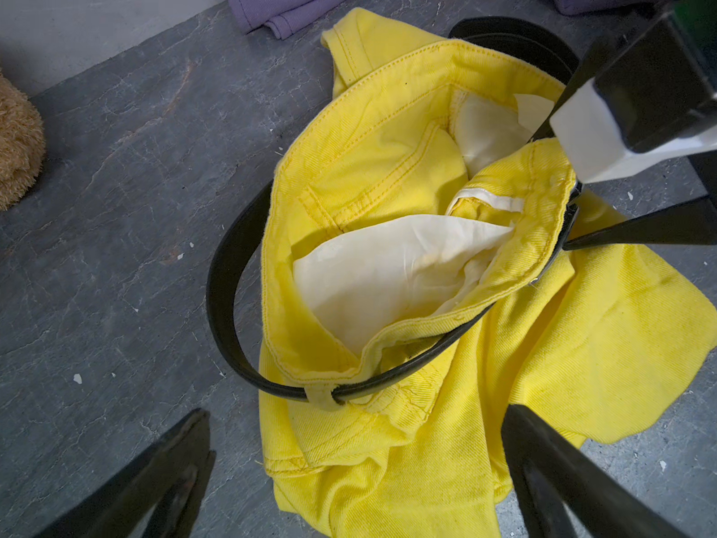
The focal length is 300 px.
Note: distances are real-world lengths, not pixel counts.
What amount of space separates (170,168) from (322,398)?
0.281 m

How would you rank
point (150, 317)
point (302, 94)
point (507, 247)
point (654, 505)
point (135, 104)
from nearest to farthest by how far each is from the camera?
point (507, 247) → point (654, 505) → point (150, 317) → point (302, 94) → point (135, 104)

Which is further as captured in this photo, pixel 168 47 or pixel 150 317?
pixel 168 47

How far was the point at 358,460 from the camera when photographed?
19.4cm

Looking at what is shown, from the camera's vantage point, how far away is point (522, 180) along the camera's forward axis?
0.200 metres

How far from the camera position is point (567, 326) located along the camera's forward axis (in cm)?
19.9

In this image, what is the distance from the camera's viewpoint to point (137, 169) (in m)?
0.313

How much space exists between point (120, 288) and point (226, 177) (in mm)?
139

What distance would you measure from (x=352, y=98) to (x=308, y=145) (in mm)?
46

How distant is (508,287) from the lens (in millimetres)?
170

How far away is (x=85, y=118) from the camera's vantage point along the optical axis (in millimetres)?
336

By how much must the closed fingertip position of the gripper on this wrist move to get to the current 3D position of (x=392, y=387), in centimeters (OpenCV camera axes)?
(2.1, 2.2, 9.3)

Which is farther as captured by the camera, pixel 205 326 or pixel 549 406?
pixel 205 326

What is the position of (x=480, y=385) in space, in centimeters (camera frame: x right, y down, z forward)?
(8.3, 7.4, 20.8)

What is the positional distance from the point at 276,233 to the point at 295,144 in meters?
0.057

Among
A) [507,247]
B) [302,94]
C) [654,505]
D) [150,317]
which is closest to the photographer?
[507,247]

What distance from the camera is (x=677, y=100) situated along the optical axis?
88 mm

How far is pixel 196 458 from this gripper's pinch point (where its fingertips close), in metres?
0.048

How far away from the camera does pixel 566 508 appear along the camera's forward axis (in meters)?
0.073

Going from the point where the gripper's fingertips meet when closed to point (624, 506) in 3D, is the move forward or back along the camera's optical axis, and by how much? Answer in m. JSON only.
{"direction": "back", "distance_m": 0.042}

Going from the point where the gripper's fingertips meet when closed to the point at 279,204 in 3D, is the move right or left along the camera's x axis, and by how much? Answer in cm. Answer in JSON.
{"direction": "left", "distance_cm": 5.2}

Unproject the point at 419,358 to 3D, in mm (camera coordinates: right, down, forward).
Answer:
(33, 45, 166)

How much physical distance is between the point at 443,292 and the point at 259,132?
0.785ft

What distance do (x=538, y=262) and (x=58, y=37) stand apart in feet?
1.729

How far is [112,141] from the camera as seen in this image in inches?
12.80

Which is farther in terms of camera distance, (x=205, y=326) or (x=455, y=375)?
(x=205, y=326)

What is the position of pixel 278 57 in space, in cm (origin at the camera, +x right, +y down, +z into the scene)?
(-8.8, -22.0, 32.6)
